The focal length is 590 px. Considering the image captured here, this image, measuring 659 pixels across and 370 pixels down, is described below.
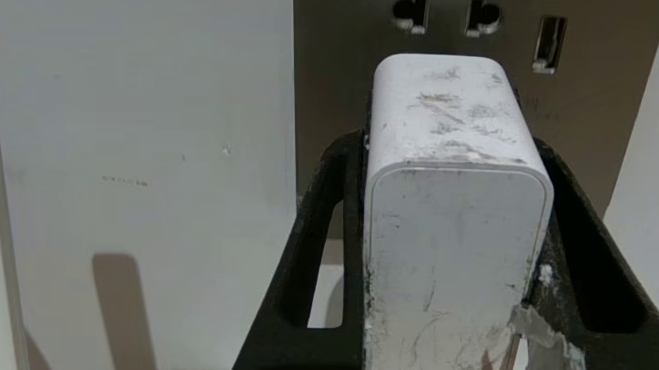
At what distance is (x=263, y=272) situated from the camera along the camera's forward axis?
18.5 centimetres

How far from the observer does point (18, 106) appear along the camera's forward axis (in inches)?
6.41

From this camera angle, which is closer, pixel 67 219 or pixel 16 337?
pixel 16 337

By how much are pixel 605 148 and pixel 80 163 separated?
0.142m

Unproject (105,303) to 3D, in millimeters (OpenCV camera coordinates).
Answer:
(-71, 38, 197)

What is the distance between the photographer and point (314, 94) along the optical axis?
144 mm

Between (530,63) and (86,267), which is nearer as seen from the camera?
(530,63)

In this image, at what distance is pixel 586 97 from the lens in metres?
0.138

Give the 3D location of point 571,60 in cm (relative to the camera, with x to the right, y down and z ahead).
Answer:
(5.7, -2.9, 13.4)

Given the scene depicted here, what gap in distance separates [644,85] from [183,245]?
0.136 meters

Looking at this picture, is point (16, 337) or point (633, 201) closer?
point (16, 337)

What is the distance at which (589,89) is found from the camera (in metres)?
0.137

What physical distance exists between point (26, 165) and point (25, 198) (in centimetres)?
1.2

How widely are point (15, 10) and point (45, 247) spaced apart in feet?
0.240

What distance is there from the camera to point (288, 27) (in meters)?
0.144

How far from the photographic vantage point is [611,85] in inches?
5.36

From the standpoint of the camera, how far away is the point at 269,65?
150 millimetres
